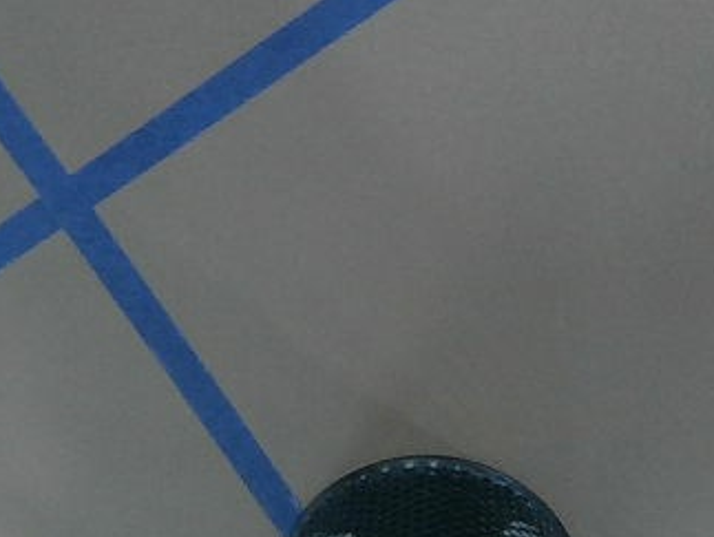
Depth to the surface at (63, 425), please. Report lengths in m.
The surface at (63, 425) sits about 0.279 meters away.
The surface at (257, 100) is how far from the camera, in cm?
25.0 centimeters from the camera.
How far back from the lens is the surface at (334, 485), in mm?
I'd say 273 millimeters.
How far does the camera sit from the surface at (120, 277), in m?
I'd estimate 0.266 meters.
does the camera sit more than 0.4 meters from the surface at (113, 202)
no
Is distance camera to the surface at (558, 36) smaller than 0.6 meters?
yes
